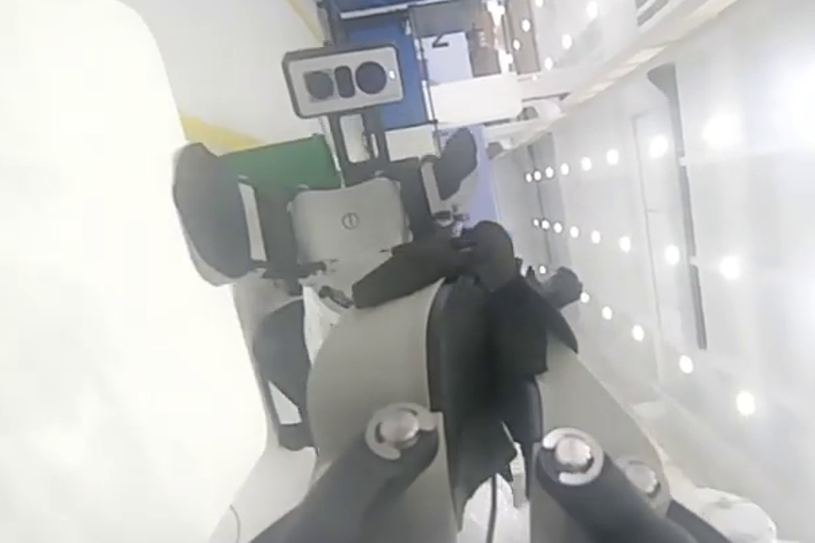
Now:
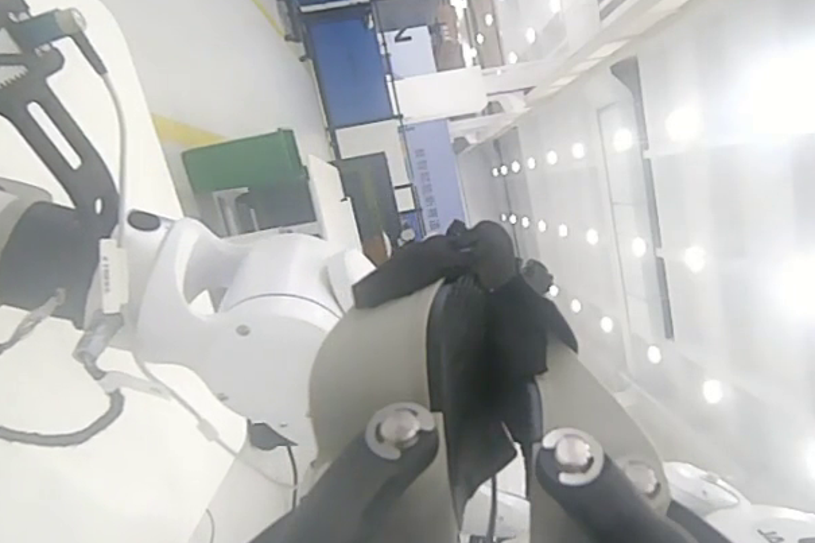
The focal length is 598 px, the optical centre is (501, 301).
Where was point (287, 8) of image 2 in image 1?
[327, 15]
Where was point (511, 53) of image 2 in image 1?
[547, 59]
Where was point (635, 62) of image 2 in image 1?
[672, 68]
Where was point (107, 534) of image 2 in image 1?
out of view
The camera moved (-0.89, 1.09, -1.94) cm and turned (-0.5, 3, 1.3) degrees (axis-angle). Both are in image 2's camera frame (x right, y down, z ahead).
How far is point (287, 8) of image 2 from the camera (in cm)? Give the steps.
In image 1: (327, 15)
Lens distortion: small
With the camera's turn undone = (327, 15) rotated by (0.5, -3, -1.3) degrees = (285, 8)
Parallax in x = 285 - 287 = -2 px, too small to triangulate
Estimated depth ≈ 531.5 cm
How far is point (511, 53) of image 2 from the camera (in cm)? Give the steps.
In image 1: (547, 59)
Lens distortion: small
With the camera's turn undone = (547, 59) rotated by (0.5, -3, -1.3) degrees = (510, 53)
Parallax in x = 510 - 511 = -1 px, too small to triangulate
Estimated depth ≈ 683.3 cm
